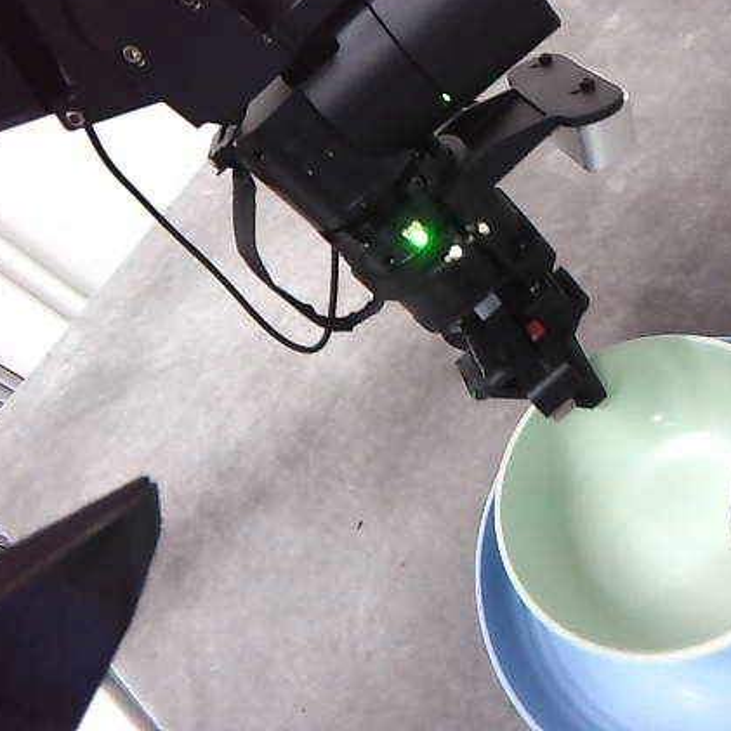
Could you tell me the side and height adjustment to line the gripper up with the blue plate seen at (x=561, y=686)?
Right by 0.048 m; down by 0.197 m.
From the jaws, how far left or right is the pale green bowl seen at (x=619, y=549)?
Right by 0.074 m.
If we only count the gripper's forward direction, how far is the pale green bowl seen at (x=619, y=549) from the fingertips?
Roughly 0.173 m.
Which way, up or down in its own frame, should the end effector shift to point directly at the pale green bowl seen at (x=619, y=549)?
Down.
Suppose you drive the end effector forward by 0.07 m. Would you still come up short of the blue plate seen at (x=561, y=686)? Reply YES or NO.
YES.
